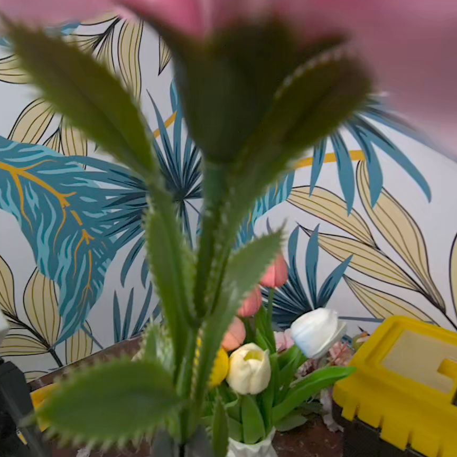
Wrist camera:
1. Find the true width of the white tulip at pixel (249, 375). In mm, please. A rough figure will do.
It measures about 32 mm.
2. Along the viewing direction, how far away is the white tulip at pixel (249, 375)? In mm, please. A rough figure will do.
274 mm or so.
